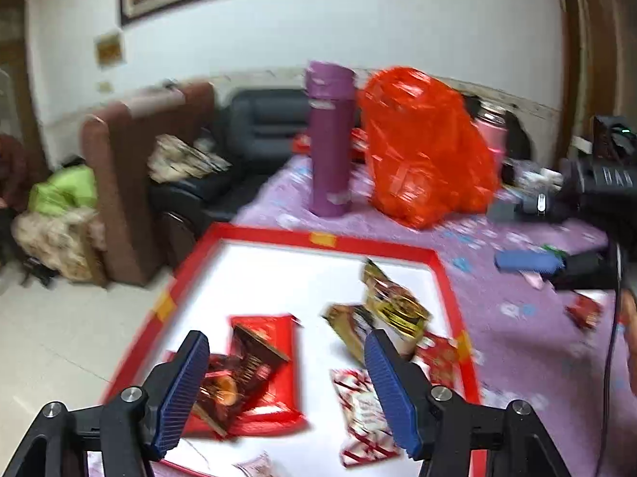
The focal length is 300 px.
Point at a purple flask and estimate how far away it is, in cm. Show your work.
Position in the image: (331, 140)
Opposite edges: (308, 139), (351, 138)
Span in the image = sqrt((351 - 308)^2 + (139 - 138)^2) = 43 px
True span: about 5.6 cm
Distance from the camera = focal length * true span / span in the image = 300 * 5.6 / 43 = 39.1 cm
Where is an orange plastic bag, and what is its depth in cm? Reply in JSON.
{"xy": [421, 145], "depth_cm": 37.8}
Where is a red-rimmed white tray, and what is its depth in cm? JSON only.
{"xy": [325, 239], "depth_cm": 32.8}
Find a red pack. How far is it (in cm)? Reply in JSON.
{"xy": [279, 379], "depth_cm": 19.0}
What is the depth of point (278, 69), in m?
1.548
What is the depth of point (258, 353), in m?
0.198
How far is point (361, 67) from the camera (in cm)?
143.9
